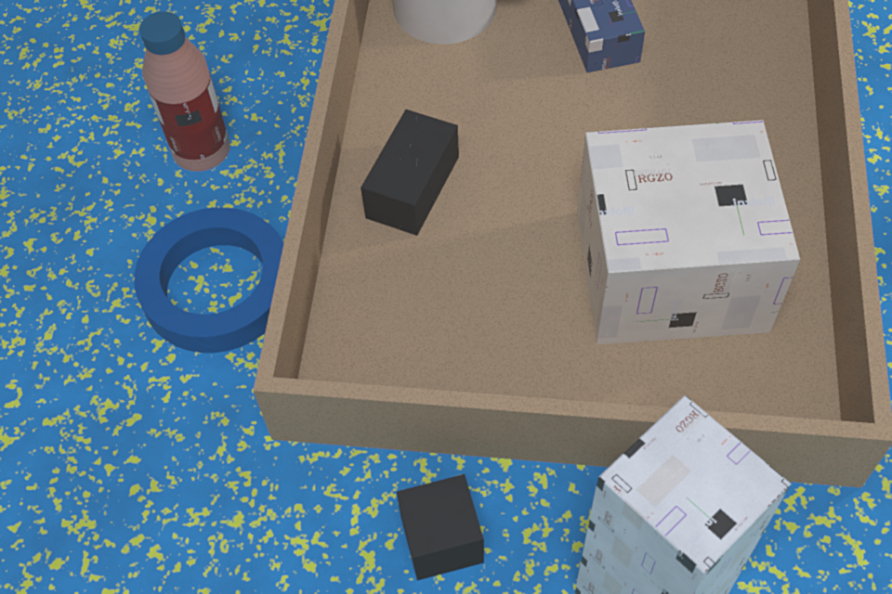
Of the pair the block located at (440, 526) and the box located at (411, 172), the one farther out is the box.
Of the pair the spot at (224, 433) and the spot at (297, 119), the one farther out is the spot at (297, 119).
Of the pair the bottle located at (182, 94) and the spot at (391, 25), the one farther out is the spot at (391, 25).
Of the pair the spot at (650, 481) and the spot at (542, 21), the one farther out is the spot at (542, 21).
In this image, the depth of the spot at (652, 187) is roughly seventy-nine centimetres.
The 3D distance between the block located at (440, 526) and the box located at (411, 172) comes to twenty-eight centimetres.
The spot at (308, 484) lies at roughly seventy-nine centimetres from the camera.
